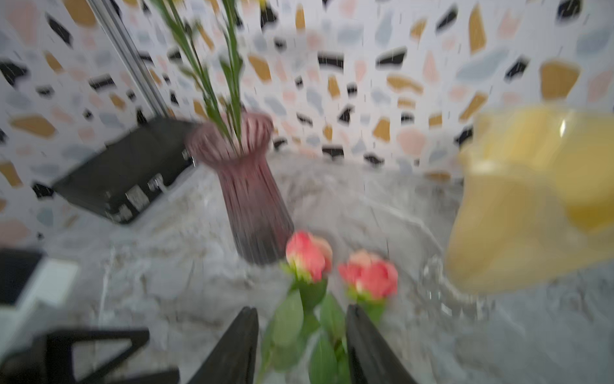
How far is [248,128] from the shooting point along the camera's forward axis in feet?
0.906

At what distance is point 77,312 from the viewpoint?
0.338m

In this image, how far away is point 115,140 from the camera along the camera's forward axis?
56.7cm

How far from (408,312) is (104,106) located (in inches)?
30.58

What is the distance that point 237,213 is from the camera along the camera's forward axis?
0.294 metres

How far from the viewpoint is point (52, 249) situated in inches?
16.63

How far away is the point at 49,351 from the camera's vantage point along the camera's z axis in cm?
18.8

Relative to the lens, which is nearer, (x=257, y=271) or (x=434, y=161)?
(x=257, y=271)

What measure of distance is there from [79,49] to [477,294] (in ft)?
2.782

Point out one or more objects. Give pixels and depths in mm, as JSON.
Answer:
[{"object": "creamy yellow vase", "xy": [529, 201], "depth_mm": 149}, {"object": "closed black case", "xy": [126, 174], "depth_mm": 458}, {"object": "ribbed purple vase", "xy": [253, 201], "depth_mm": 280}]

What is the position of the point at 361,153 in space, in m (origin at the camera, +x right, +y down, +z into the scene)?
(0.131, -0.087, 0.531)

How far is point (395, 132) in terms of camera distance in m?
0.470

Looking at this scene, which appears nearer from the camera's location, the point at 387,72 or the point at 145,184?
the point at 387,72

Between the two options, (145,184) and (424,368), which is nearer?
(424,368)

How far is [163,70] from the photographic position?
0.568 m

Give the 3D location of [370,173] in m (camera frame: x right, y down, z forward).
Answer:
(0.143, -0.038, 0.498)

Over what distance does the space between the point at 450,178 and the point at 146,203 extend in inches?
26.20

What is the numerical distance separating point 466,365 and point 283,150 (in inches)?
20.75
